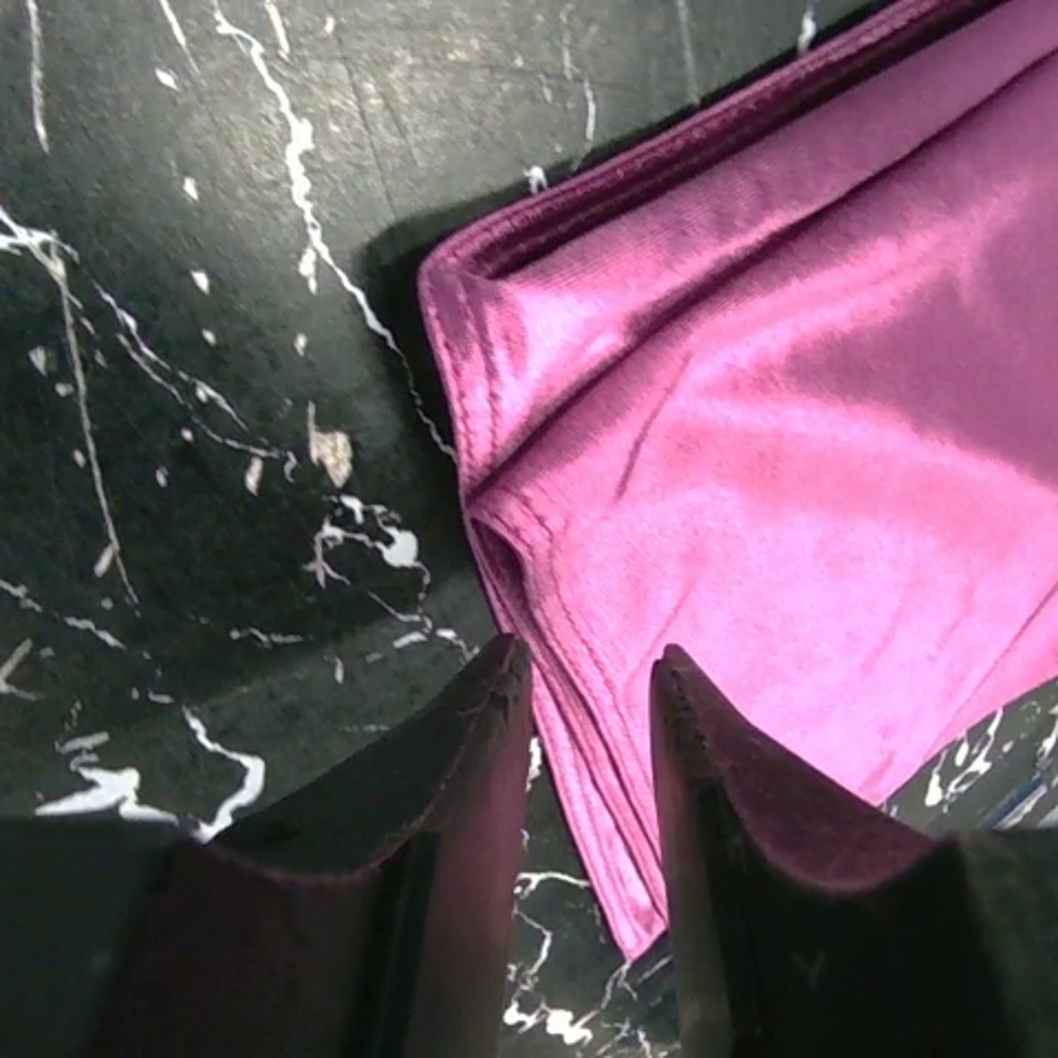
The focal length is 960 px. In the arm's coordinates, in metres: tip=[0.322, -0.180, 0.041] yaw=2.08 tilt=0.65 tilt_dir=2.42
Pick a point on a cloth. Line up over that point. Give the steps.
Cloth: pixel (854, 347)
Where the gripper would land: (524, 590)
Offset right in the picture: about 0.075 m
Offset up in the picture: about 0.022 m
Picture right, in the arm's axes = (cos(yaw), sin(yaw)) = (cos(2.08), sin(2.08)) = (-0.487, 0.873)
Picture up, in the arm's axes = (-sin(yaw), cos(yaw)) = (-0.873, -0.487)
Move = offset right * picture right + offset up * picture up = 0.075 * (-0.487, 0.873) + 0.022 * (-0.873, -0.487) = (-0.056, 0.055) m
Target = tip + move = (0.322, -0.180) + (-0.056, 0.055) = (0.266, -0.125) m
Length of the move = sqrt((-0.056)^2 + 0.055^2) = 0.078 m
Lined up to begin with (within 0.02 m)? 0.078 >= 0.02, so no
